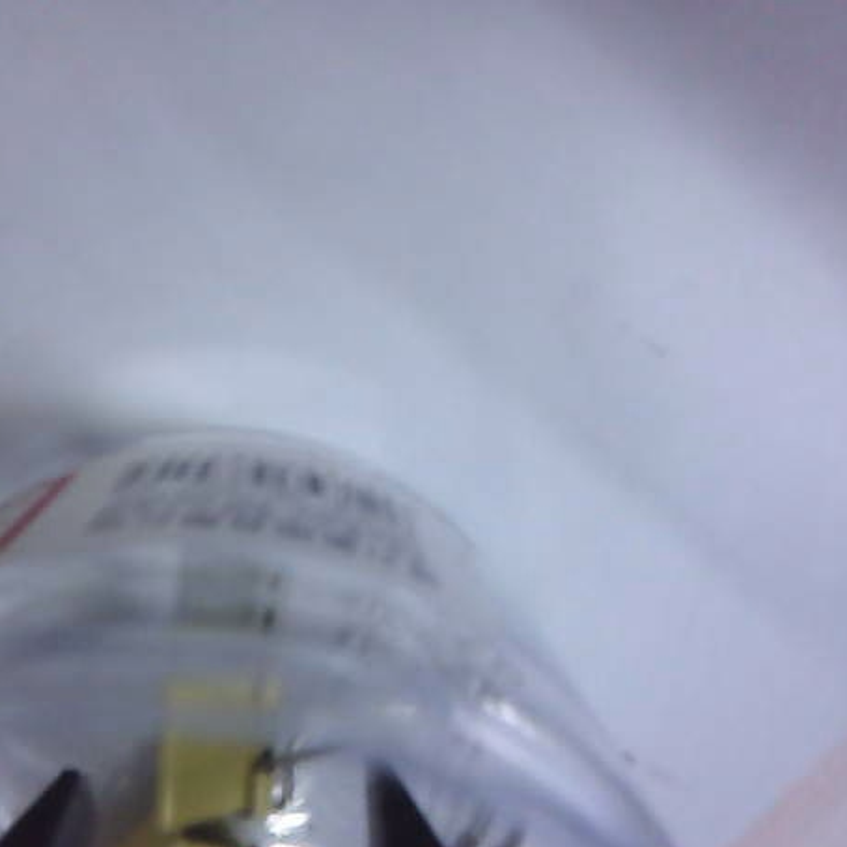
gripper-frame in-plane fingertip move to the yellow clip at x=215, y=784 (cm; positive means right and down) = [-0.5, 2.3]
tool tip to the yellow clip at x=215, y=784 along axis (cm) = 2.0
